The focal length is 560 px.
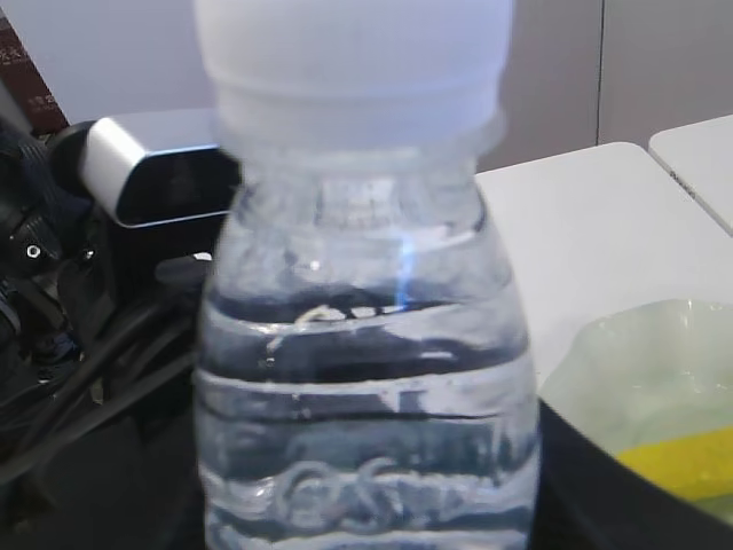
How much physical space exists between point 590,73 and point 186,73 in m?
0.876

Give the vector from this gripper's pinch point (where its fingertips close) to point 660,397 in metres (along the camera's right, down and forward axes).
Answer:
(0.233, 0.089, 0.330)

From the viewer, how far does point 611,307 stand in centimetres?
54.0

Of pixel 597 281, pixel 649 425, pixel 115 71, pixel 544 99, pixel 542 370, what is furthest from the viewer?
pixel 544 99

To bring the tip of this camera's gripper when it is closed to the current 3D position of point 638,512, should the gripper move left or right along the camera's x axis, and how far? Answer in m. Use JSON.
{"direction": "right", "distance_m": 0.032}

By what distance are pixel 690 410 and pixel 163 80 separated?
106.8 centimetres

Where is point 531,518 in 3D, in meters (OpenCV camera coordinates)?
(0.021, 0.034, 0.073)

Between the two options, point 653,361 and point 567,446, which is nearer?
point 567,446

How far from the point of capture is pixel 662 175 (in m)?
0.681

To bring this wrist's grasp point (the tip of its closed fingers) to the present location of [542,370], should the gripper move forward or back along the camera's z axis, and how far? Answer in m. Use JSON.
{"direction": "forward", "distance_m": 0.380}

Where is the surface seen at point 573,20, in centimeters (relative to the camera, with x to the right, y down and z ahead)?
(43.0, -49.1, 119.4)

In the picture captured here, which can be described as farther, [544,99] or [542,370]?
[544,99]

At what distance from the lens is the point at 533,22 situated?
1186 millimetres

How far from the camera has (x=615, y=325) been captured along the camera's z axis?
18.07 inches

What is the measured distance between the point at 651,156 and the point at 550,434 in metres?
0.744

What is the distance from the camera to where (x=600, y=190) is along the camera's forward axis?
0.685 meters

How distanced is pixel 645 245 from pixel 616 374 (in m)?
0.197

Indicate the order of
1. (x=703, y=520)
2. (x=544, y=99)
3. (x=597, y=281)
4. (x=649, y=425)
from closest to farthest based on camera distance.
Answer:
(x=703, y=520) < (x=649, y=425) < (x=597, y=281) < (x=544, y=99)

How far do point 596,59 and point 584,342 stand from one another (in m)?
1.000

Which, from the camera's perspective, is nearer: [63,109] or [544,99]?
[63,109]

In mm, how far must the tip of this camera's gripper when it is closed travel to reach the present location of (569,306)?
475

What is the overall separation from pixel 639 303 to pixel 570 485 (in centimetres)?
52.1

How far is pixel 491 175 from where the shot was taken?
2.501 feet

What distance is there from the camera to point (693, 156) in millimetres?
703

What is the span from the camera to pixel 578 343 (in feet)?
1.479

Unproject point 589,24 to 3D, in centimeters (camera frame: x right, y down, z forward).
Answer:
(46.8, -48.6, 120.4)

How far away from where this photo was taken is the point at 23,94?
9.930 ft
